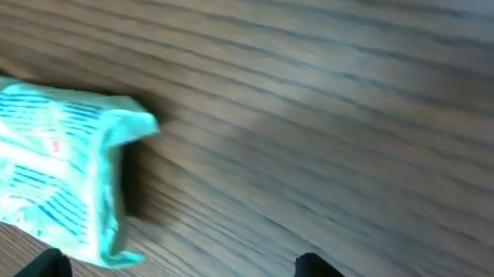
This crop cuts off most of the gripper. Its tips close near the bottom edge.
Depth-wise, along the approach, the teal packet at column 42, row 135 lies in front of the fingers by 8.4 cm.
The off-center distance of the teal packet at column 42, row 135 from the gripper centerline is 6.4 cm to the left.
